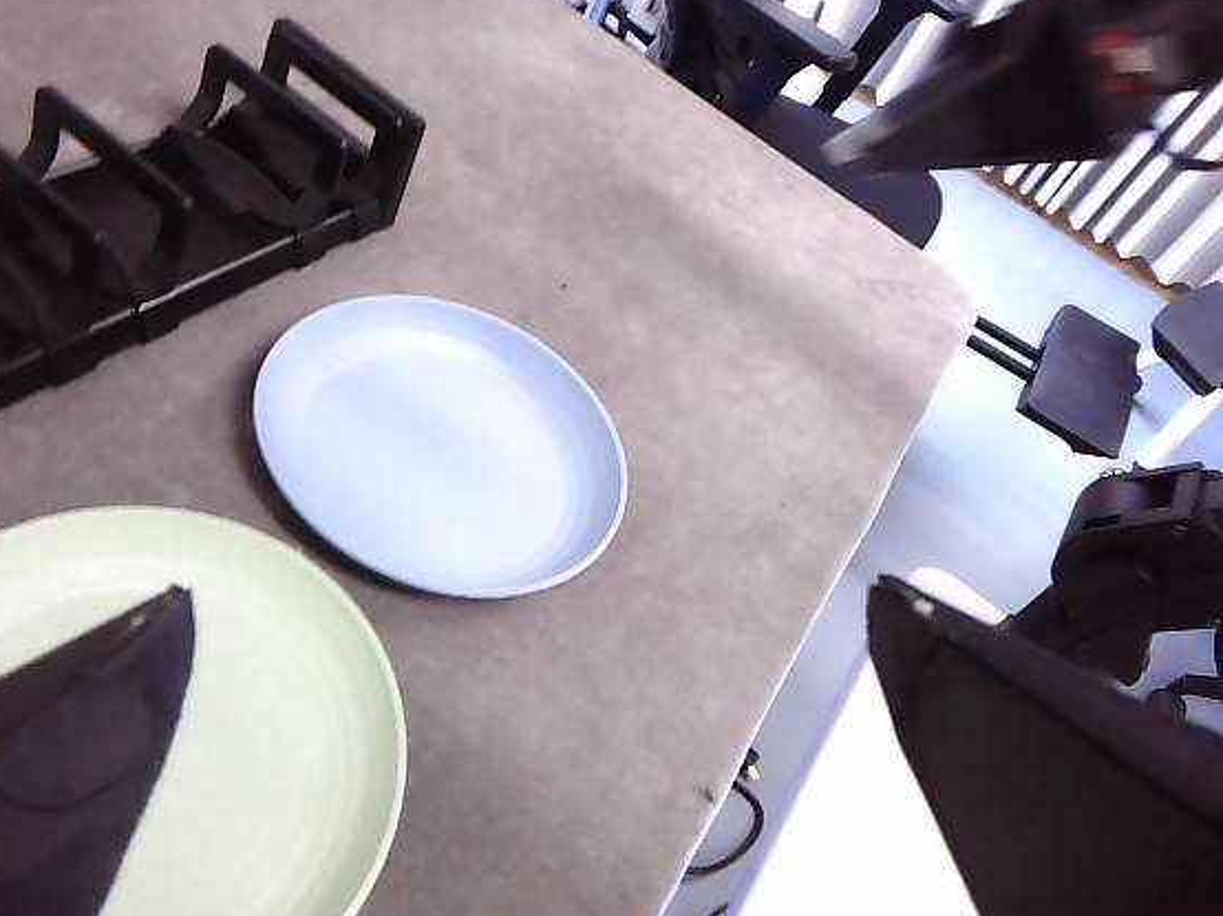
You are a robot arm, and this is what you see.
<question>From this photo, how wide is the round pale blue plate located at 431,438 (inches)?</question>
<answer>About 7.9 in.</answer>
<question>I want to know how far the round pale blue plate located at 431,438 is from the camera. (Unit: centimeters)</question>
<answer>About 53.8 cm.</answer>
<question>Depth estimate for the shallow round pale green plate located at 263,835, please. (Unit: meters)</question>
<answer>About 0.366 m.</answer>
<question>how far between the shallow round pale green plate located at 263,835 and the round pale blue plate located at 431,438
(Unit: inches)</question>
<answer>About 8.9 in.</answer>
